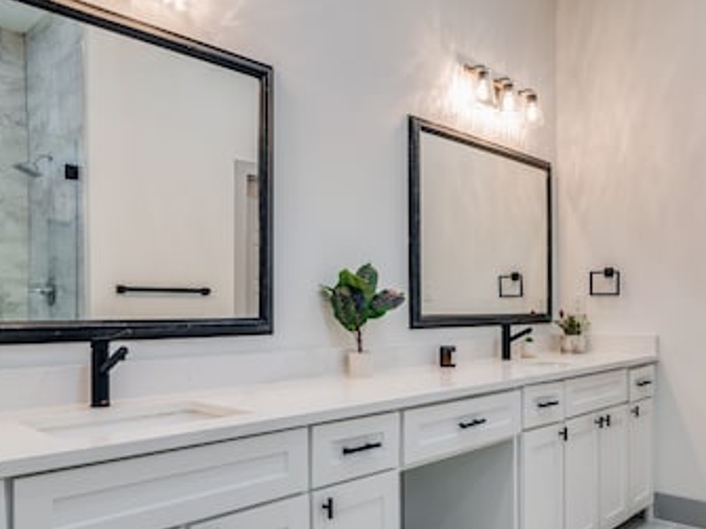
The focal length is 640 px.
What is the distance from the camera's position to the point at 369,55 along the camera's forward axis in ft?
8.37

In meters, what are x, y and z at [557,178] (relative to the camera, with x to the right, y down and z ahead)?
(1.12, -0.46, 3.48)

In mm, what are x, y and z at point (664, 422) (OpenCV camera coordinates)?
(1538, 780, 3027)

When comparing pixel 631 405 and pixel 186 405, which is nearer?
pixel 186 405

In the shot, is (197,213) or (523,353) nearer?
(197,213)

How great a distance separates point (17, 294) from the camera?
1.60 m

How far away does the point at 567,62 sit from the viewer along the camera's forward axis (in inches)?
138

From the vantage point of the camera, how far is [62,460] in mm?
1117

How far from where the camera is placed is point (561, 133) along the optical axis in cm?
349

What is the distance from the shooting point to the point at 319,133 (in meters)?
2.34

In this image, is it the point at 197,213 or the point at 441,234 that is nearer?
the point at 197,213

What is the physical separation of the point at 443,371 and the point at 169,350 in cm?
106

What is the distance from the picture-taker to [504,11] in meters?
3.22

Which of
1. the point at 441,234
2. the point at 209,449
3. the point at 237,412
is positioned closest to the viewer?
the point at 209,449

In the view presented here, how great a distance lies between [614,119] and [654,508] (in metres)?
1.98

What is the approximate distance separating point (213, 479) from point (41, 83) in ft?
3.56

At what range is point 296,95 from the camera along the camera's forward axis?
7.46ft

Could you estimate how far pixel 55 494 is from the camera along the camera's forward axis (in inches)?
44.2

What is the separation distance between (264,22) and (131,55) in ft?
1.66

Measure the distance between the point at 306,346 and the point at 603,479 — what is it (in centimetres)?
143

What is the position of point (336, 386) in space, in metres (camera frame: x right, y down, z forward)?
(-0.05, 0.39, 2.02)

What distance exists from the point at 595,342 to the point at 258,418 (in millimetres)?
2368

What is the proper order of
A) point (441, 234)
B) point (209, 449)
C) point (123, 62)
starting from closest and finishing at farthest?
1. point (209, 449)
2. point (123, 62)
3. point (441, 234)
